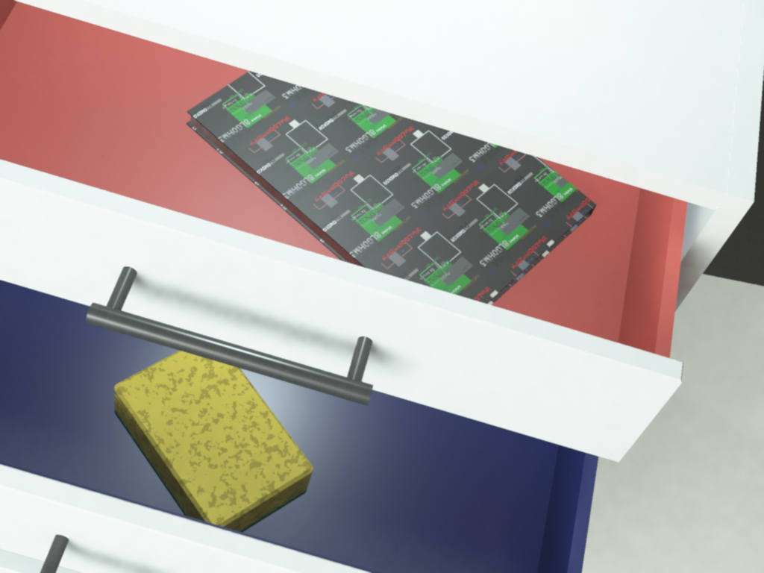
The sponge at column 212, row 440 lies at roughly 0.723 m from the camera.
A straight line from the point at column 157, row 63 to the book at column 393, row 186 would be 0.171 m long.
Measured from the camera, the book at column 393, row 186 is 0.735 m away.
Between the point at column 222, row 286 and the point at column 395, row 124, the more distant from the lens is the point at column 395, row 124.
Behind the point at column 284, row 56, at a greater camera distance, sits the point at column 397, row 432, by 0.141 m.
